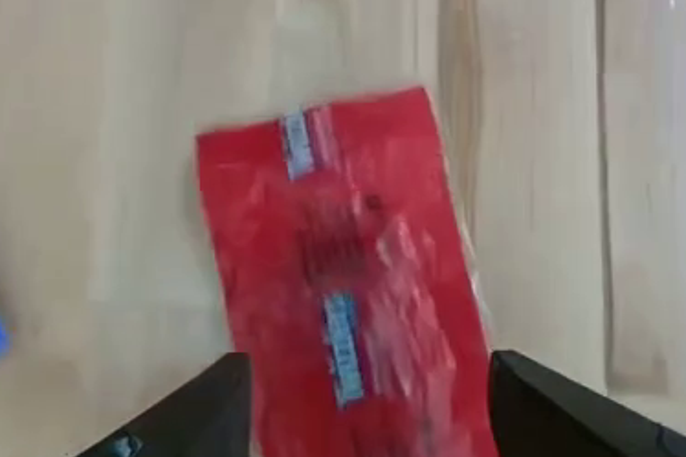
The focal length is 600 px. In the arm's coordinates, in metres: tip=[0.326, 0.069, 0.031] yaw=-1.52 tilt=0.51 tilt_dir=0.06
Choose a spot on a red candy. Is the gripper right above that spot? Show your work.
Red candy: at (351, 323)
Spot straight below the gripper: (375, 382)
Offset right in the image ≈ -0.005 m
Offset up in the image ≈ 0.014 m
Image right, in the arm's axes = (cos(yaw), sin(yaw)) = (cos(-1.52), sin(-1.52)) = (0.051, -0.999)
Image up, in the arm's axes = (-sin(yaw), cos(yaw)) = (0.999, 0.051)
Move = offset right × image right + offset up × image up = -0.005 × (0.051, -0.999) + 0.014 × (0.999, 0.051) = (0.014, 0.006) m
Goal = tip + move = (0.326, 0.069) + (0.014, 0.006) = (0.340, 0.075) m
Length of the move = √(0.014² + 0.006²) = 0.015 m
Lined up (within 0.02 m)? 0.015 < 0.02, so yes
